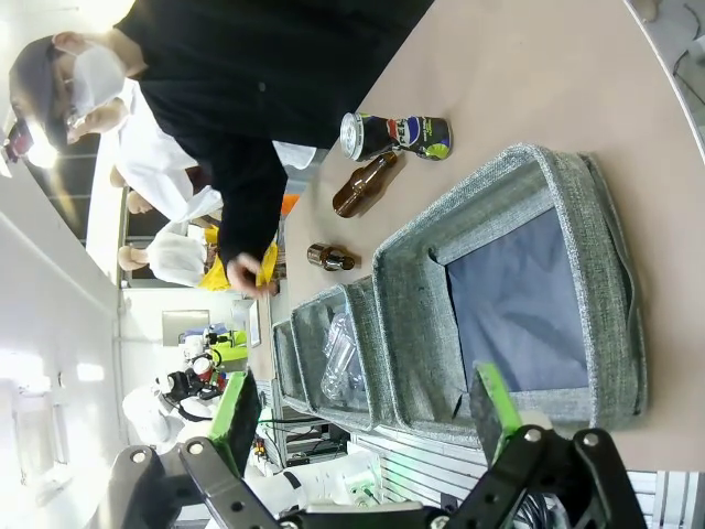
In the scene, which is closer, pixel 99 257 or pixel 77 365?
pixel 77 365

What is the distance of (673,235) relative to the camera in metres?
0.223

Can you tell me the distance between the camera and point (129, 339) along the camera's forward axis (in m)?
5.052

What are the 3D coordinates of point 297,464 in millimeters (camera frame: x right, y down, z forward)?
(-366, 1271, 2411)

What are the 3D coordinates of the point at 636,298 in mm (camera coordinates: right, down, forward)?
(218, 20, 253)

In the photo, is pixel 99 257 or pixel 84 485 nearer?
pixel 84 485

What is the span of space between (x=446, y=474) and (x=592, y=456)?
2.463 feet

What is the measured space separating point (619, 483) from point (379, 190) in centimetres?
62.0

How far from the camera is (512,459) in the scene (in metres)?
0.086

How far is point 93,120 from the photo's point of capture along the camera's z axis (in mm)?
1002

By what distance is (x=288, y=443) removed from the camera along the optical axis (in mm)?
2526

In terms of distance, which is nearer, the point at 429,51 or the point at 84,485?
the point at 429,51

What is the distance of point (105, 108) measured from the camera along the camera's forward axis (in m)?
1.020

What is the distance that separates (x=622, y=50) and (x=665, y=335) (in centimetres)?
23.0

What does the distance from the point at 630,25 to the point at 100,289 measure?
5.449 m

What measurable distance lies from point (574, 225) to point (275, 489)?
0.981 m

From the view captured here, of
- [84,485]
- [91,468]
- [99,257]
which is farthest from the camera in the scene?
[99,257]

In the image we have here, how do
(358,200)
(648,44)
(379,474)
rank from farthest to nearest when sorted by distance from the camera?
1. (379,474)
2. (358,200)
3. (648,44)

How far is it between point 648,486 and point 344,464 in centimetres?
89.5

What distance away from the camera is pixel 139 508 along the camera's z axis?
0.072 metres

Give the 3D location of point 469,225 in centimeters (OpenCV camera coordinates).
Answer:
(12.7, -5.1, 42.2)

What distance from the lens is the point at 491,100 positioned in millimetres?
400

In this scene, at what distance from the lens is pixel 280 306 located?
112.20 inches
